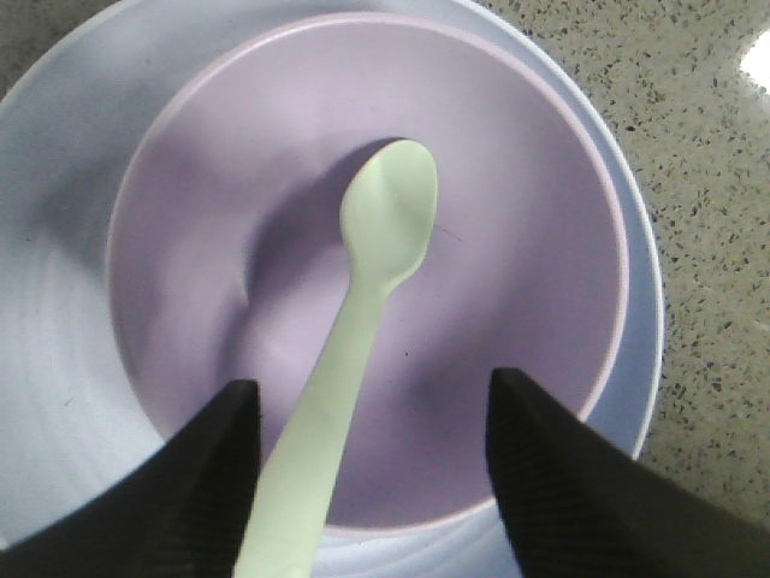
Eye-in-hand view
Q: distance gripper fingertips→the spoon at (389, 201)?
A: Looks like 3.4 in.
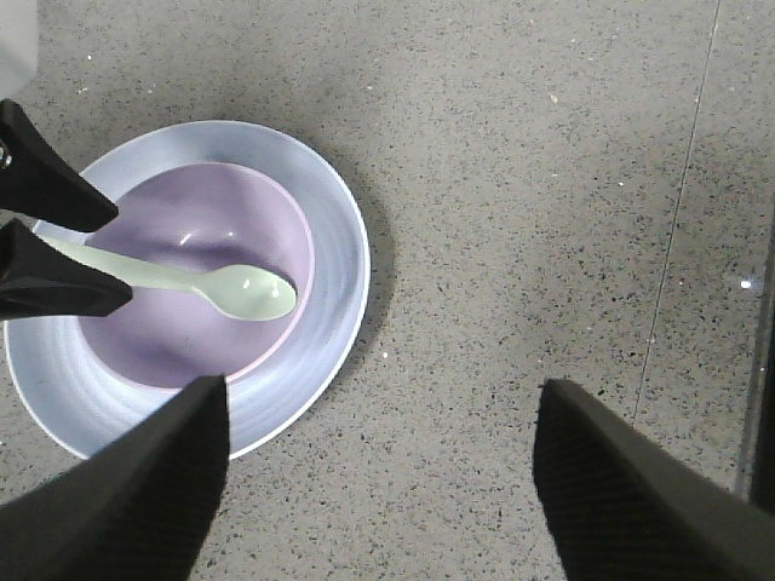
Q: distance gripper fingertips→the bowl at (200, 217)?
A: Looks like 11.7 in.
